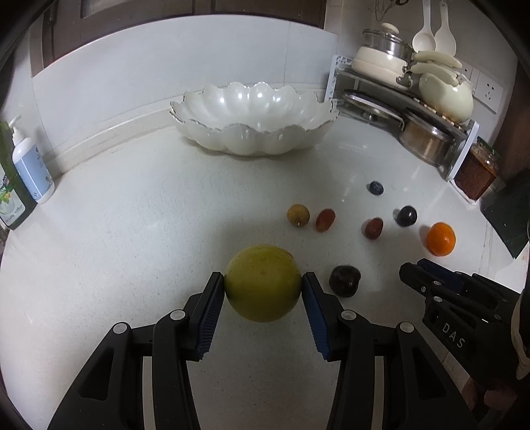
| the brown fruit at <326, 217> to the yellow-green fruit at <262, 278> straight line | 5 inches |
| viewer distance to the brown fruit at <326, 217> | 8 inches |
